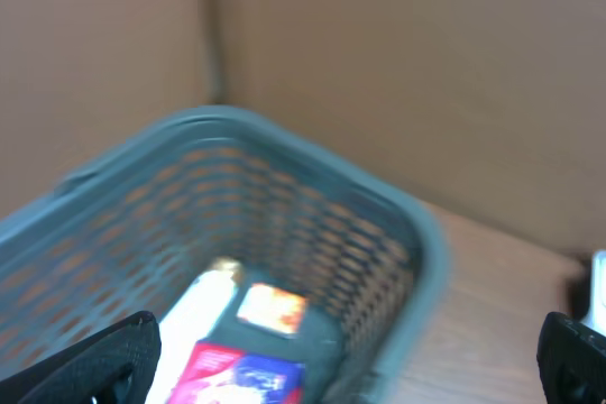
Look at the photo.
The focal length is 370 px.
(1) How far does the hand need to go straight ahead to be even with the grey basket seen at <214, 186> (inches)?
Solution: 11.9 in
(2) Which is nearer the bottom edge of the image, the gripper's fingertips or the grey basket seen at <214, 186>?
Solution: The gripper's fingertips
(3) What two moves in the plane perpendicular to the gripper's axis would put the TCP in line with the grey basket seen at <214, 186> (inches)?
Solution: Left 5.6 in, then down 3.6 in
